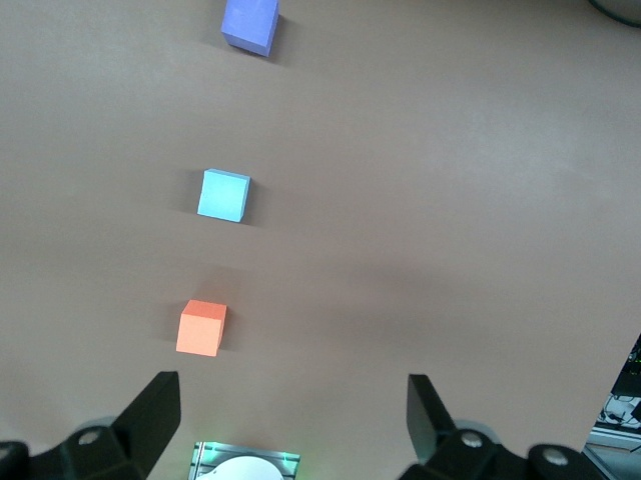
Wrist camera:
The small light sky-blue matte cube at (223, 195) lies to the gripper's left.
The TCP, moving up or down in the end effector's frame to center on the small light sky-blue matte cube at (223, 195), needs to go 0.08 metres up.
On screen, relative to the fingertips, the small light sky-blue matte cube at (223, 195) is higher.
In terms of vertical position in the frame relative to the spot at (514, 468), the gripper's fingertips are further up.
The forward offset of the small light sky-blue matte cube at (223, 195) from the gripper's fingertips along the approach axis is 0.39 metres.
